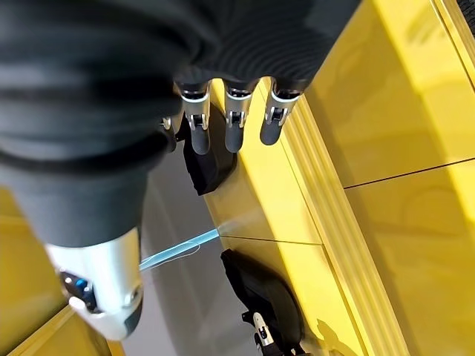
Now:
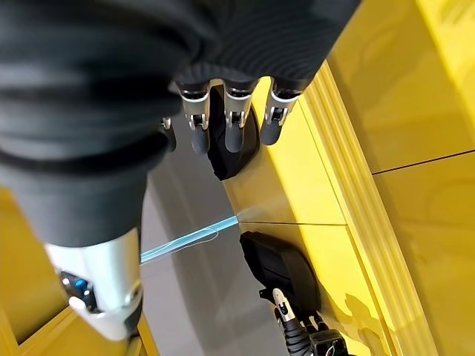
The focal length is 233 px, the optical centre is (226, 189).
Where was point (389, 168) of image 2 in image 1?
[362, 182]
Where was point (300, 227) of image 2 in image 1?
[279, 244]
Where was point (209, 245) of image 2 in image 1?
[191, 259]
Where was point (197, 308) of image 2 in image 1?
[179, 326]
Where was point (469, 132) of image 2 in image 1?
[437, 148]
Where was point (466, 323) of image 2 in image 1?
[443, 337]
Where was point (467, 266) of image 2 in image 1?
[441, 279]
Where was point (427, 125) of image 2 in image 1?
[396, 141]
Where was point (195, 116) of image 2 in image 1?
on the gripper
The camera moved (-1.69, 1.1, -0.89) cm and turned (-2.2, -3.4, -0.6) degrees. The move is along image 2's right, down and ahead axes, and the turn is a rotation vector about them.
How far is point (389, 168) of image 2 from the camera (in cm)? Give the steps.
In image 1: (362, 182)
Lens distortion: small
With the camera's turn undone = (362, 182) rotated by (2.2, 3.4, 0.6) degrees = (382, 174)
Parallax in x = 382 - 389 = -7 px, too small to triangulate
Estimated depth ≈ 40.7 cm
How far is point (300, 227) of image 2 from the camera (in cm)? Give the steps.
In image 1: (279, 244)
Lens distortion: small
With the camera's turn undone = (279, 244) rotated by (2.2, 3.4, 0.6) degrees = (293, 236)
Parallax in y = 236 - 227 = 9 px, too small to triangulate
Estimated depth ≈ 42.7 cm
